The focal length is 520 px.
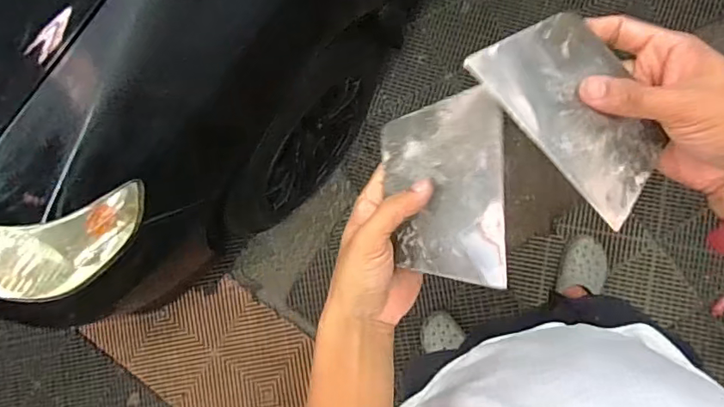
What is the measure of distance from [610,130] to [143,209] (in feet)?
2.456

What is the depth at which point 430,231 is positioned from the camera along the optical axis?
39.2cm

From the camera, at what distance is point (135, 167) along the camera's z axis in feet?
2.761

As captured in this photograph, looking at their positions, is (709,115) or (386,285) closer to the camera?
(709,115)

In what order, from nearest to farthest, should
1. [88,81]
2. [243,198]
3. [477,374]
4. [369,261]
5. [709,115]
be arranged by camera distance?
[709,115]
[369,261]
[477,374]
[88,81]
[243,198]

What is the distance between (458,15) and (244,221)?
0.887 metres

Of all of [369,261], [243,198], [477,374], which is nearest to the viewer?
[369,261]

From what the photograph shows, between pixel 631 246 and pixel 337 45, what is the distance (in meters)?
0.965

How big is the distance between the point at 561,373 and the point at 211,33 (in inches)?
26.18

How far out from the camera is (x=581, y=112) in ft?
1.144

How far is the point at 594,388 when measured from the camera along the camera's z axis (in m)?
0.366

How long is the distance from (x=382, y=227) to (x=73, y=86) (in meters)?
0.583

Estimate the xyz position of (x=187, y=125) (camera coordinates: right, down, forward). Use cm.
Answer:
(-28.4, -12.7, 84.8)

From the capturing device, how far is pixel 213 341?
1517 mm

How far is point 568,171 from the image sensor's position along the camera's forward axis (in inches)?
13.14

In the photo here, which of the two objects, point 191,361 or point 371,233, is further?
point 191,361

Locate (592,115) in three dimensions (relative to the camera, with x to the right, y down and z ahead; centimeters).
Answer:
(15.6, -6.0, 35.1)

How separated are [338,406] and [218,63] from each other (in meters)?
0.596

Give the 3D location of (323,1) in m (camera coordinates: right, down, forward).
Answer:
(-0.069, -0.363, 0.931)

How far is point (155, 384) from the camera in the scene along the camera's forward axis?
1511mm

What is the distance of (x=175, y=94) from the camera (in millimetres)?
804

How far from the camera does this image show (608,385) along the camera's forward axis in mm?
366
